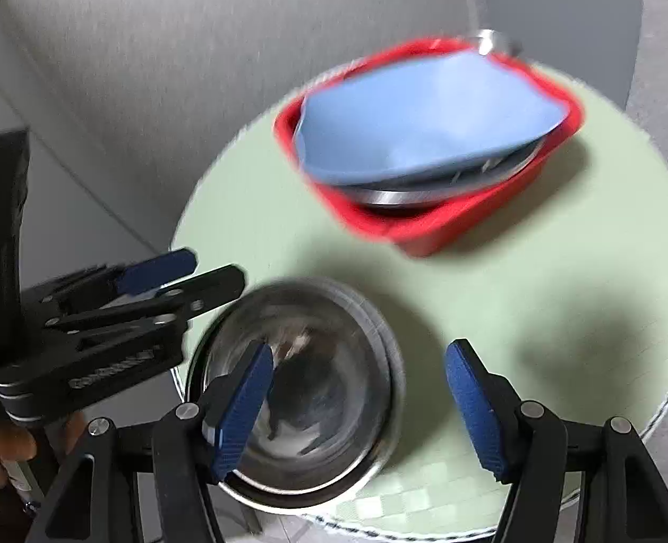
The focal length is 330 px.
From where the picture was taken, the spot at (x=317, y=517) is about 18.4 centimeters away.
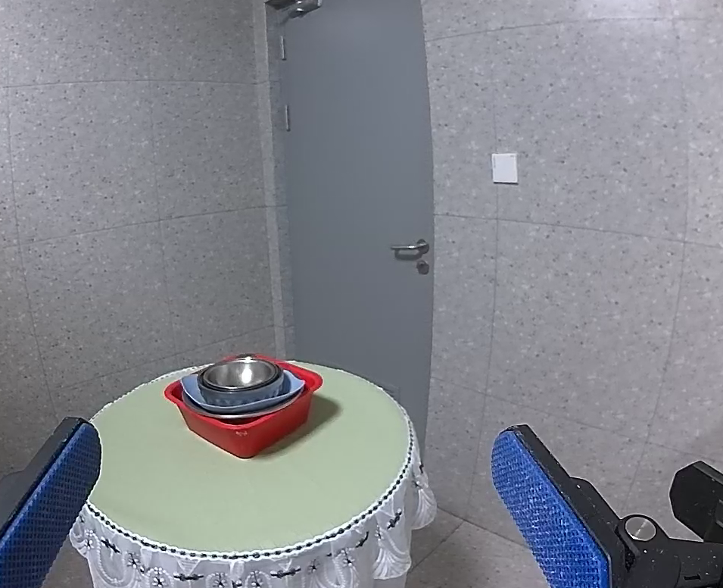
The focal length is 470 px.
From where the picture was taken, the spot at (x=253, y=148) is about 200.9 centimeters away.
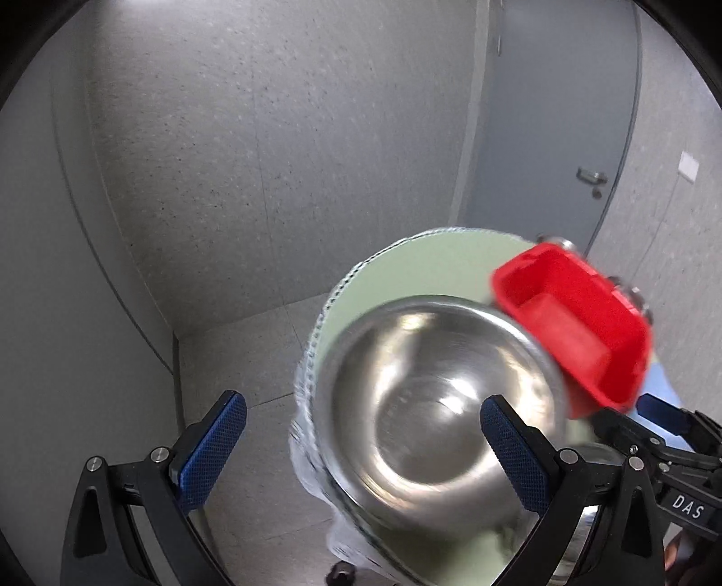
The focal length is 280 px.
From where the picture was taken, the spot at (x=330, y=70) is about 75.0 centimeters away.
